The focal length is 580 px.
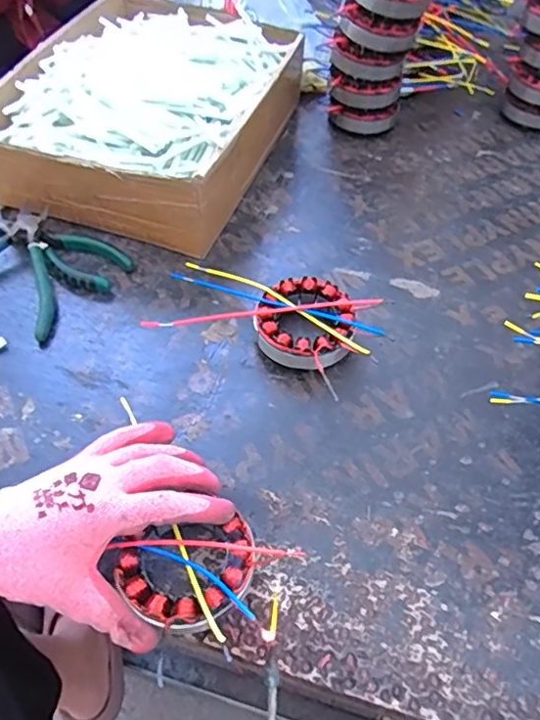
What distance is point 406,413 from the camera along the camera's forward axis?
465 millimetres

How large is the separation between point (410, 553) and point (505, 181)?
46.7cm

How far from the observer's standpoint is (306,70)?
27.69 inches

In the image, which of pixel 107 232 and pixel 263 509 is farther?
pixel 107 232

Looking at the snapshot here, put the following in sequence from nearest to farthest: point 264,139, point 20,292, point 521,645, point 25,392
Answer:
point 521,645
point 25,392
point 20,292
point 264,139

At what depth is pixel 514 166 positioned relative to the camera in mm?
682

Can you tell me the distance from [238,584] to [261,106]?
45.4cm

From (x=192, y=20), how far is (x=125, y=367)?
0.45 metres

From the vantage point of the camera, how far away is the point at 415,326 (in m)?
0.53

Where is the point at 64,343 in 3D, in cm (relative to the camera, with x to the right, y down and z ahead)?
(-17.8, -1.3, 50.5)

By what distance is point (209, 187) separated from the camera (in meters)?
0.53

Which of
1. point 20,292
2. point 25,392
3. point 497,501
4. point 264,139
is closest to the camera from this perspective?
point 497,501

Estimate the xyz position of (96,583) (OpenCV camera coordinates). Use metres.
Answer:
(-0.102, 0.132, 0.335)

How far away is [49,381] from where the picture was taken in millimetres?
479

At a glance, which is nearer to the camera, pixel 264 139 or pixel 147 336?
pixel 147 336

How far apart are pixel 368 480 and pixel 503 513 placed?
101mm

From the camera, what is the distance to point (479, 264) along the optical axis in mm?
576

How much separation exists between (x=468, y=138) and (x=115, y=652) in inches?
30.20

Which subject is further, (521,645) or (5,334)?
(5,334)

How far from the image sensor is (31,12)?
839 mm

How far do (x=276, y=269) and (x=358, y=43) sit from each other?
27.5cm

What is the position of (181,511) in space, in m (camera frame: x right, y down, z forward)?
(-0.054, 0.092, 0.348)

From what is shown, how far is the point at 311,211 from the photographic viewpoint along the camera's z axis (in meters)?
0.62
